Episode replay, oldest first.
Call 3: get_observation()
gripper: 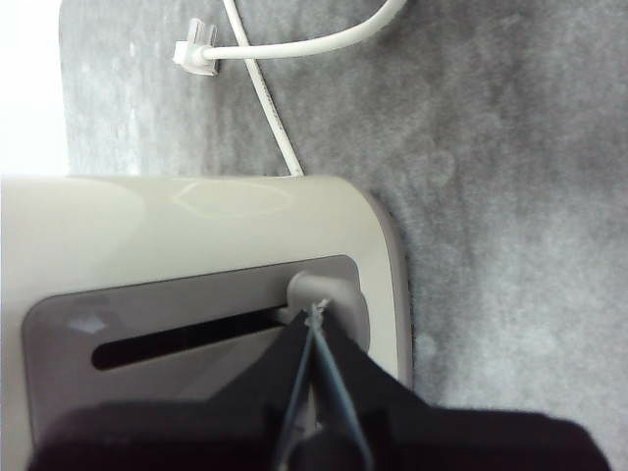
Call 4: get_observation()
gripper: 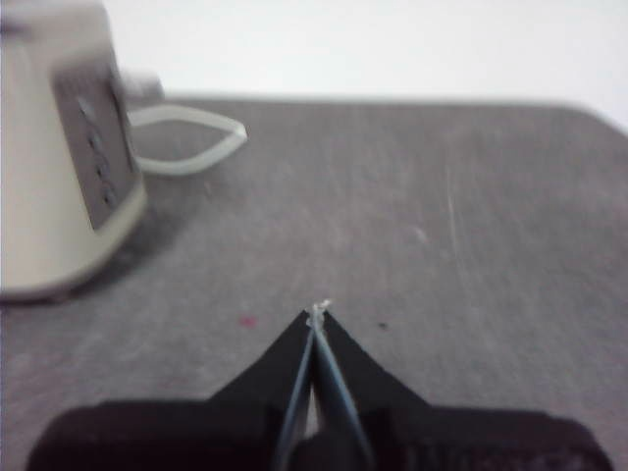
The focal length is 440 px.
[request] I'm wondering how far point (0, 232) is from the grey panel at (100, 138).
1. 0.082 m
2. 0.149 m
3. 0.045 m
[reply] 1
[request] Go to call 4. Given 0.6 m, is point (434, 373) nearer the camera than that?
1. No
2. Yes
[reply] 2
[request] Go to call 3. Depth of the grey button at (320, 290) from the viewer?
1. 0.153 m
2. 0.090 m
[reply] 1
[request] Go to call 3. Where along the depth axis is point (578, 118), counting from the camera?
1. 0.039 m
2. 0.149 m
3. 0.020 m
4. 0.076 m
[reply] 2
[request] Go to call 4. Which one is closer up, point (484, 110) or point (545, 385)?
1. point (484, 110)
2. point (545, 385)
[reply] 2
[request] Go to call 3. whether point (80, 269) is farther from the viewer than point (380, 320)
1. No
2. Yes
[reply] 1
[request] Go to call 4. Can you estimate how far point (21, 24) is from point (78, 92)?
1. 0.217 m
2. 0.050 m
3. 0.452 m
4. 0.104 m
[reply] 2
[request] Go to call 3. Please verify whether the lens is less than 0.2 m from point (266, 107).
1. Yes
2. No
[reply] 2
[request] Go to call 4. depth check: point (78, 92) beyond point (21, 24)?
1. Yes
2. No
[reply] 1
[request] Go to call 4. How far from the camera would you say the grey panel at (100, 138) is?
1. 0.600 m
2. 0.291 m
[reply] 2
